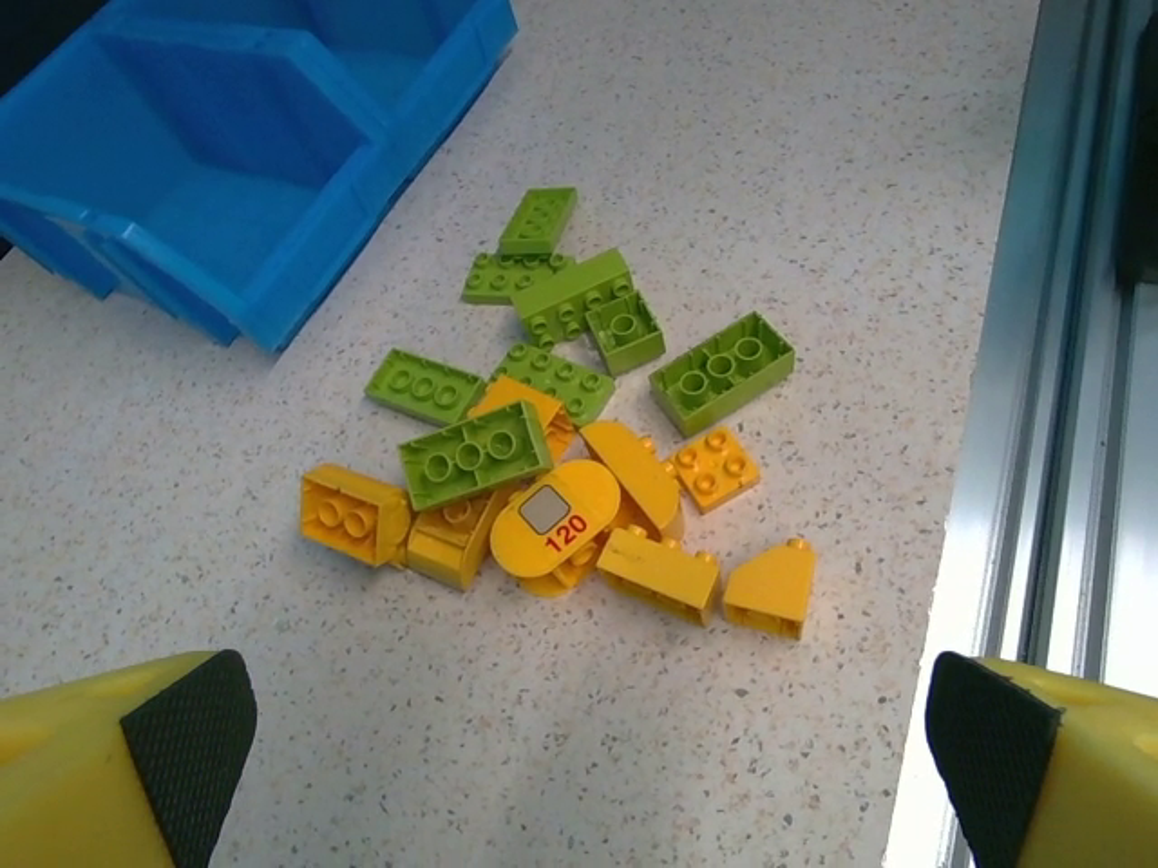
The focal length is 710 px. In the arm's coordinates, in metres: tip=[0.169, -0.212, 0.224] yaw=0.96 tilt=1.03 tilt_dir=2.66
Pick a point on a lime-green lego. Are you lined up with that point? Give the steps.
Lime-green lego: pixel (701, 387)
Where the gripper would land if lowered straight down: (704, 798)
Error right in the picture ≈ 0.014 m
Error up in the picture ≈ 0.179 m
Picture right, in the arm's axes = (cos(yaw), sin(yaw)) = (cos(0.96), sin(0.96)) = (0.574, 0.819)
Picture up, in the arm's axes = (-sin(yaw), cos(yaw)) = (-0.819, 0.574)
Move = error right × picture right + error up × picture up = 0.014 × (0.574, 0.819) + 0.179 × (-0.819, 0.574) = (-0.139, 0.114) m
Target = tip + move = (0.169, -0.212) + (-0.139, 0.114) = (0.030, -0.098) m
Length of the move = √((-0.139)² + 0.114²) = 0.180 m
Lined up (within 0.02 m)? 0.180 ≥ 0.02, so no
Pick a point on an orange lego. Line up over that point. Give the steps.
Orange lego: pixel (713, 465)
Where the gripper would land if lowered straight down: (704, 798)
Error right in the picture ≈ 0.016 m
Error up in the picture ≈ 0.138 m
Picture right, in the arm's axes = (cos(yaw), sin(yaw)) = (cos(0.96), sin(0.96)) = (0.574, 0.819)
Picture up, in the arm's axes = (-sin(yaw), cos(yaw)) = (-0.819, 0.574)
Move = error right × picture right + error up × picture up = 0.016 × (0.574, 0.819) + 0.138 × (-0.819, 0.574) = (-0.104, 0.092) m
Target = tip + move = (0.169, -0.212) + (-0.104, 0.092) = (0.065, -0.120) m
Length of the move = √((-0.104)² + 0.092²) = 0.139 m
Lined up already (within 0.02 m)? 0.139 ≥ 0.02, so no
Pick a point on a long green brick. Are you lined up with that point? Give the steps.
Long green brick: pixel (532, 234)
Where the gripper would land if lowered straight down: (704, 798)
Error right in the picture ≈ -0.075 m
Error up in the picture ≈ 0.293 m
Picture right, in the arm's axes = (cos(yaw), sin(yaw)) = (cos(0.96), sin(0.96)) = (0.574, 0.819)
Picture up, in the arm's axes = (-sin(yaw), cos(yaw)) = (-0.819, 0.574)
Move = error right × picture right + error up × picture up = -0.075 × (0.574, 0.819) + 0.293 × (-0.819, 0.574) = (-0.283, 0.107) m
Target = tip + move = (0.169, -0.212) + (-0.283, 0.107) = (-0.114, -0.105) m
Length of the move = √((-0.283)² + 0.107²) = 0.303 m
Lined up (within 0.02 m)? 0.303 ≥ 0.02, so no
